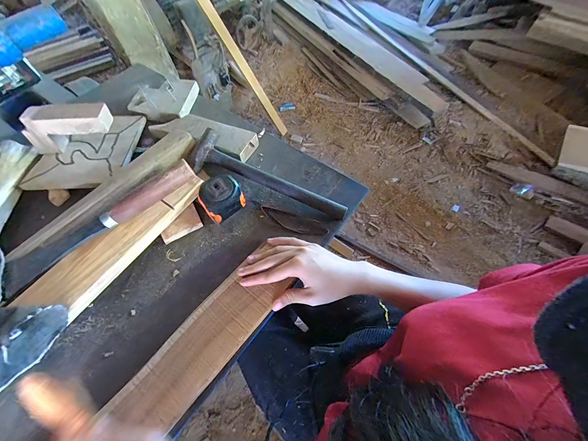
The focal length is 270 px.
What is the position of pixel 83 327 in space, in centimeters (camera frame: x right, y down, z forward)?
(-27.3, 13.9, 34.5)

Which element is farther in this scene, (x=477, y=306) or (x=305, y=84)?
(x=305, y=84)

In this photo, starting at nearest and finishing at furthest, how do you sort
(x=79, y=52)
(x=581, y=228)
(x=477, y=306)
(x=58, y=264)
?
1. (x=477, y=306)
2. (x=58, y=264)
3. (x=581, y=228)
4. (x=79, y=52)

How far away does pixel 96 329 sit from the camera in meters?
0.344

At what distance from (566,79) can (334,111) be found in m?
1.634

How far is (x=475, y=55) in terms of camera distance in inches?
74.61

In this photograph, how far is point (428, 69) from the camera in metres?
1.801

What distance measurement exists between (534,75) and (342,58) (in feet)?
4.471

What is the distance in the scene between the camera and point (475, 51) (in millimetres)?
1912

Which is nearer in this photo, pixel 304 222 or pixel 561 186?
pixel 304 222

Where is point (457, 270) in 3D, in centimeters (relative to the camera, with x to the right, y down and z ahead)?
(70.9, 21.7, 114.9)

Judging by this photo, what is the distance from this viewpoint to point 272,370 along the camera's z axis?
505 mm

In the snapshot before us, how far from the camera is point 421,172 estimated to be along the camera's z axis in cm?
144.2

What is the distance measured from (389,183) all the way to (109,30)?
1358 mm

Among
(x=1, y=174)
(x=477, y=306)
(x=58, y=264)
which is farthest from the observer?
(x=1, y=174)

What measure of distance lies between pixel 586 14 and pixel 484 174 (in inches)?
44.42

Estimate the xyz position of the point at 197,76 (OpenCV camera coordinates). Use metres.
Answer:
(-0.476, -0.709, 1.306)

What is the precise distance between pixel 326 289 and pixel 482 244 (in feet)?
3.940

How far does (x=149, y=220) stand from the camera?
370 mm

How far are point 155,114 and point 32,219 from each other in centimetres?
27.5

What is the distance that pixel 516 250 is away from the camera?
1.182 m

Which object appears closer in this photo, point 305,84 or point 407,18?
point 305,84

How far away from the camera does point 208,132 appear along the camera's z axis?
17.47 inches
